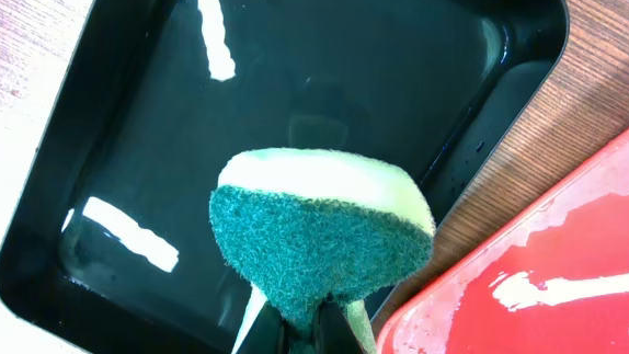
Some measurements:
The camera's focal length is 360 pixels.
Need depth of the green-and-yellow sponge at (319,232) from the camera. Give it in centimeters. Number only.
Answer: 7.2
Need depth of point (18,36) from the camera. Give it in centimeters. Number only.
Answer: 19.4
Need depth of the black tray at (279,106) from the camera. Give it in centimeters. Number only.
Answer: 19.9
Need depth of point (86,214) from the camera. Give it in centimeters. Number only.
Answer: 21.3
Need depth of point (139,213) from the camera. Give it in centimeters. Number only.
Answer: 21.3
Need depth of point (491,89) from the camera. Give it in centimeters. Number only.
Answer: 18.7
